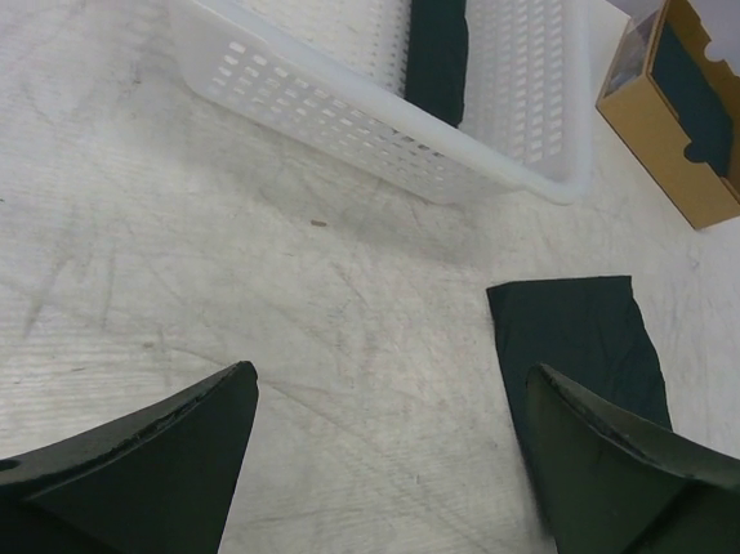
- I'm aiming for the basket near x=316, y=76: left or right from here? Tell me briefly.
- Pretty sure it's left.
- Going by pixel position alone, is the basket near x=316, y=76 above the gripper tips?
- Yes.
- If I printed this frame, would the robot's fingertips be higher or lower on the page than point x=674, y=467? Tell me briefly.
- The robot's fingertips are higher in the frame.
